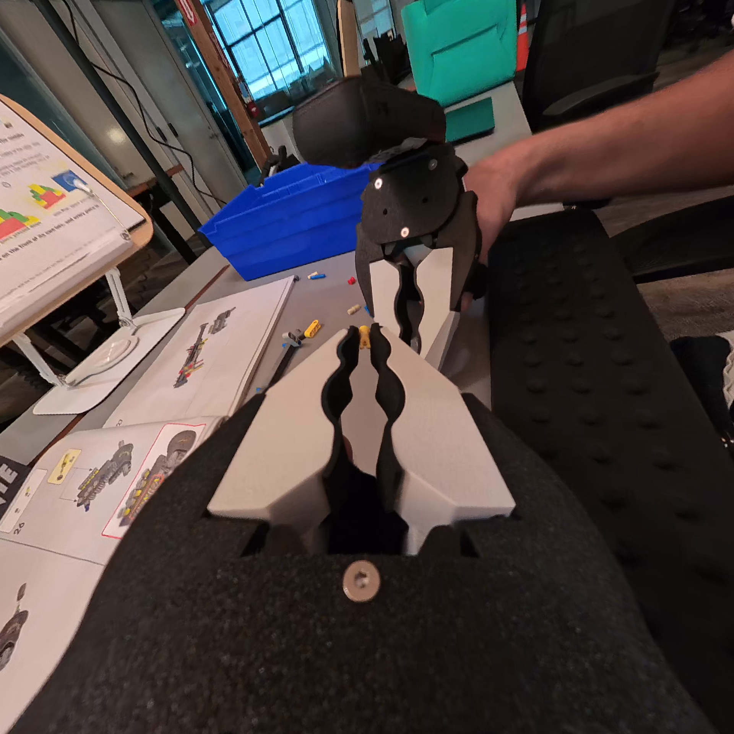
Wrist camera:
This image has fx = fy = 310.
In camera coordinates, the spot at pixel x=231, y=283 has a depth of 56.7 centimeters.
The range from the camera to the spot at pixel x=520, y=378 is 19.7 centimeters.
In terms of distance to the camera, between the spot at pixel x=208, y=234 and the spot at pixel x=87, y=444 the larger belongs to the spot at pixel x=208, y=234.
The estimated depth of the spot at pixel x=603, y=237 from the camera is 26.6 centimeters.
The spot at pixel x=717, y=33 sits 286.4 centimeters from the camera.
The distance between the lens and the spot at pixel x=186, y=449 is 27.4 centimeters.
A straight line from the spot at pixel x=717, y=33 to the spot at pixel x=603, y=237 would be 500.3 centimeters long.
